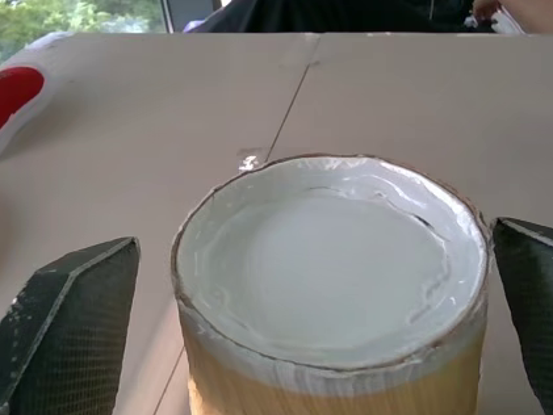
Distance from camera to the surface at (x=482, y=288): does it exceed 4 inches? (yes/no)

no

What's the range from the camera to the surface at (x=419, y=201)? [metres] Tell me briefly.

From the lens, the surface at (x=419, y=201) is about 0.099 metres away.

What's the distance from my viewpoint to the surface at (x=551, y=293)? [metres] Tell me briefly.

From the lens, the surface at (x=551, y=293) is about 0.081 metres away.

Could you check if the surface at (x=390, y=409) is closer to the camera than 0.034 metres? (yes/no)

no

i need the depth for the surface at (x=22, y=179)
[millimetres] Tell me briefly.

From the lens, the surface at (x=22, y=179) is about 446 millimetres away.

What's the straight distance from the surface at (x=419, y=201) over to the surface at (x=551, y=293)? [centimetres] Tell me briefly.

The surface at (x=419, y=201) and the surface at (x=551, y=293) sit about 2.8 centimetres from each other.

